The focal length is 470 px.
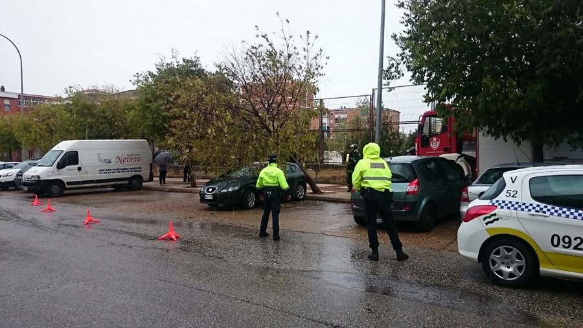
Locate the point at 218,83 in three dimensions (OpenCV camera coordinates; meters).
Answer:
(-2.31, -2.55, 14.84)

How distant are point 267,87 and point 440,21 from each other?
5.81m

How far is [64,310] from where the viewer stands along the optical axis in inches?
200

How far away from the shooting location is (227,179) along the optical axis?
14.5 metres

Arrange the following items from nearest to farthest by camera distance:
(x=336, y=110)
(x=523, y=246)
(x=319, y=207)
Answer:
(x=523, y=246)
(x=319, y=207)
(x=336, y=110)

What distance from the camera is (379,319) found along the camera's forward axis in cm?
481

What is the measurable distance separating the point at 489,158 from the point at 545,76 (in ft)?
12.8

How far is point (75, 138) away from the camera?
26.8m

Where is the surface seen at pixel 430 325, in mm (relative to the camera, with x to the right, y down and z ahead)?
(1372, 1590, 4633)

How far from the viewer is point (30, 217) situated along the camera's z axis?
1302 centimetres

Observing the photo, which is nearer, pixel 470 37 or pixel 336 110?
pixel 470 37

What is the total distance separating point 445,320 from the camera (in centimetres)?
477

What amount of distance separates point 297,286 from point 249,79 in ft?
31.0

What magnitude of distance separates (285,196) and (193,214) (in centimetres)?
465

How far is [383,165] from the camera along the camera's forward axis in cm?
752

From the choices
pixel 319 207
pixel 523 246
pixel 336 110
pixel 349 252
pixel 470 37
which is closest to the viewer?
pixel 523 246

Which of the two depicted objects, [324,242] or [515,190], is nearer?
[515,190]

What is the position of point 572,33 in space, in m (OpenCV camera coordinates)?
(4.98, -2.31, 8.31)

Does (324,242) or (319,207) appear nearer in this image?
(324,242)

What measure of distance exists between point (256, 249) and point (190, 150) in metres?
8.82

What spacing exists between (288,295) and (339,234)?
14.7 feet

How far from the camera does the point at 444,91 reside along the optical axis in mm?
9844

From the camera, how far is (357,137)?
64.4ft
